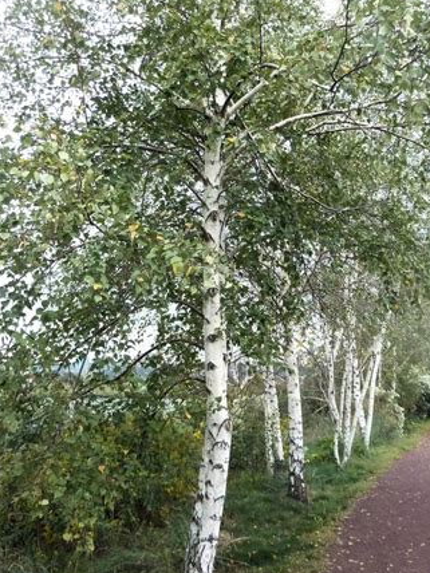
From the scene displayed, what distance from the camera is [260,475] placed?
38.3 feet

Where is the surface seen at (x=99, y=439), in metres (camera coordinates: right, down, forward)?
(-0.99, 1.30, 4.62)

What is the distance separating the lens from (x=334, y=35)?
14.0 ft

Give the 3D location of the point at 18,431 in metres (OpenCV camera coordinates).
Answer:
(-1.53, 1.11, 4.18)

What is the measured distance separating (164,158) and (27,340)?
2.73 metres

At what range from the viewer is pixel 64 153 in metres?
3.03

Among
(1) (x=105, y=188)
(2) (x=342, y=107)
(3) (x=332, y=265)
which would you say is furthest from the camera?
(3) (x=332, y=265)

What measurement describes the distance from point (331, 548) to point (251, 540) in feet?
3.85

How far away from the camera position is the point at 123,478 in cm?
445

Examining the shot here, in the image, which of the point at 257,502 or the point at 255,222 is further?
the point at 257,502

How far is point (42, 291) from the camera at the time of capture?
14.6ft

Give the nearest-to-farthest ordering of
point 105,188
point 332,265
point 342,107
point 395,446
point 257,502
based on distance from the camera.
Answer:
point 105,188 < point 342,107 < point 332,265 < point 257,502 < point 395,446

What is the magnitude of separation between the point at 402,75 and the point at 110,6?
388 centimetres

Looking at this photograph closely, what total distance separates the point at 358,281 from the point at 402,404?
15.7 metres

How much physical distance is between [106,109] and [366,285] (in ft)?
15.2

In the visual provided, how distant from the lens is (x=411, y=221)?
5.63m

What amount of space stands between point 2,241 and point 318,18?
4.33 meters

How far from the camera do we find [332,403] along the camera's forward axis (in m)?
11.4

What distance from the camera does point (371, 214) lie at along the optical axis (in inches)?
215

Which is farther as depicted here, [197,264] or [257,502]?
[257,502]

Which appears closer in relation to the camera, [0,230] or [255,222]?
[0,230]

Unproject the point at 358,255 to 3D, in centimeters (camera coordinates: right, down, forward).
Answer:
(161, -36, 579)

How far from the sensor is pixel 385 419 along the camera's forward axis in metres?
17.6
